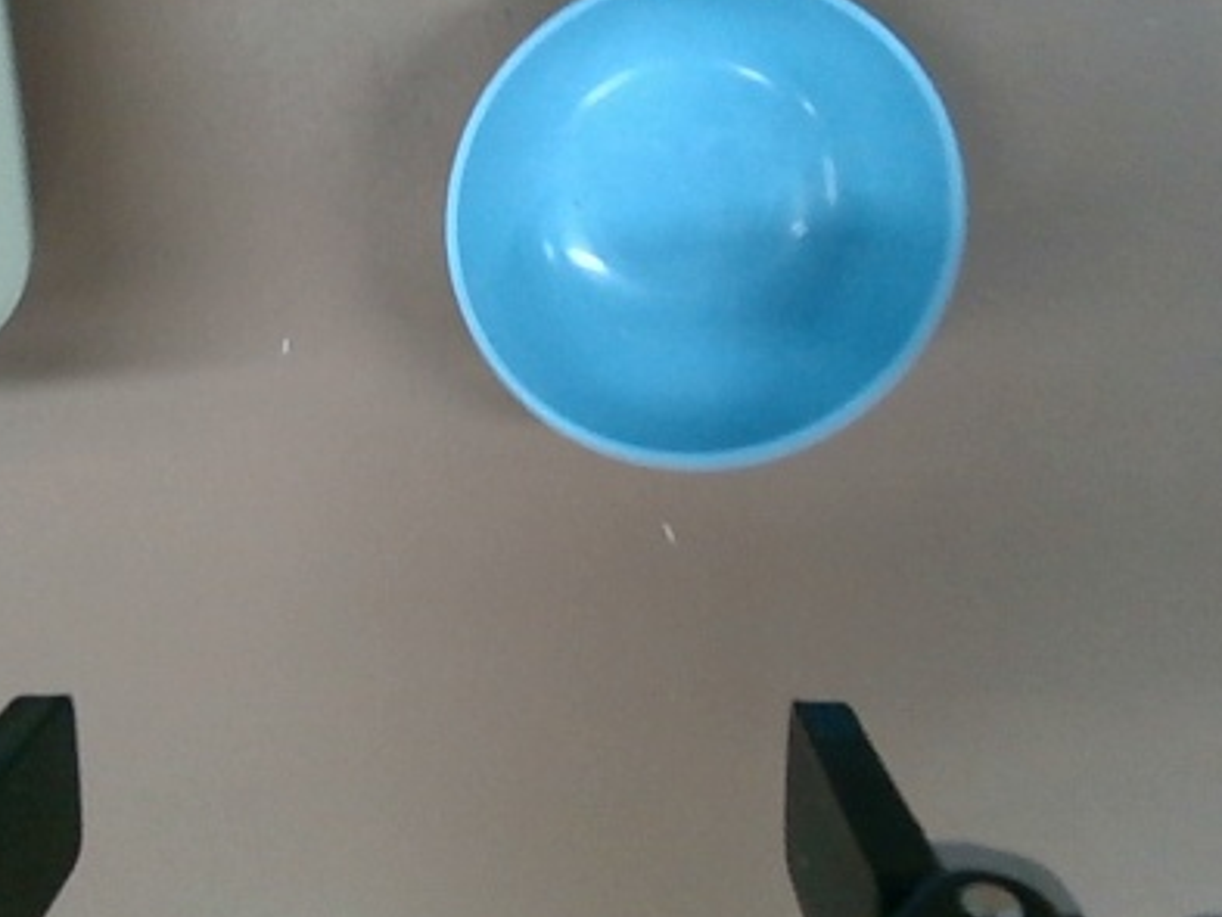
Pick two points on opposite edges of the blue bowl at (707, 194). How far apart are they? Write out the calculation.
Real size ≈ 13.6 cm
Edge pixels: (449, 216), (965, 216)
Size in pixels = 965 - 449 = 516 px
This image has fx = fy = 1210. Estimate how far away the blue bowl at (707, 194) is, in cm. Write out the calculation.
Distance from the camera = focal length × real size / size in pixels = 1210 × 13.6 / 516 = 31.9 cm
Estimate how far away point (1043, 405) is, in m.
0.386
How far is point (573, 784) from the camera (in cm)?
43.3
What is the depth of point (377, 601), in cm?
41.1
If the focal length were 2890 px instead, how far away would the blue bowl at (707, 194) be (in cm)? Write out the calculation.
Distance from the camera = focal length × real size / size in pixels = 2890 × 13.6 / 516 = 76.2 cm
